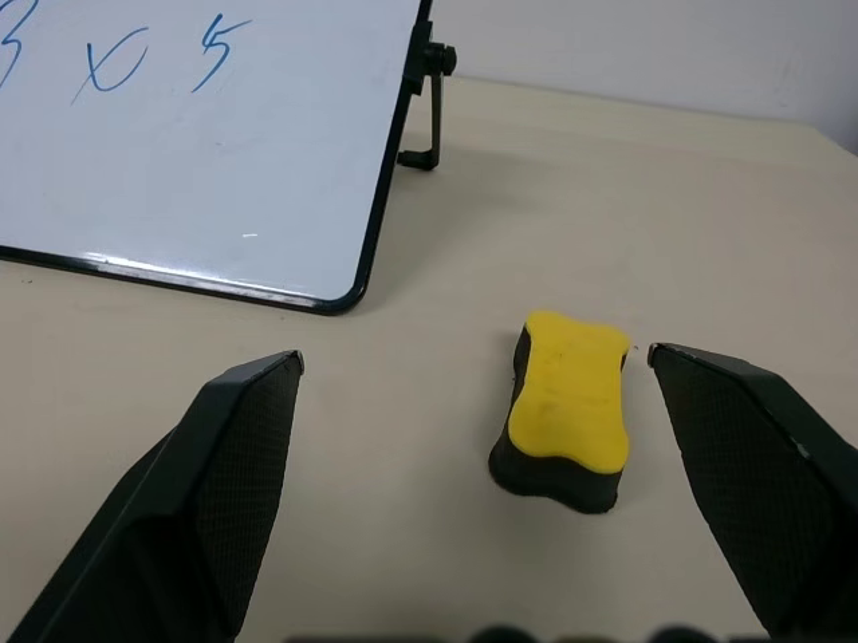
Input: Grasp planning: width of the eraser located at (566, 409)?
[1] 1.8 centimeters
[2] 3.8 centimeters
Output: [2]
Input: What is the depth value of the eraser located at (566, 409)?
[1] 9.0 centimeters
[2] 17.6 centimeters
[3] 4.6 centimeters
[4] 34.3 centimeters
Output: [2]
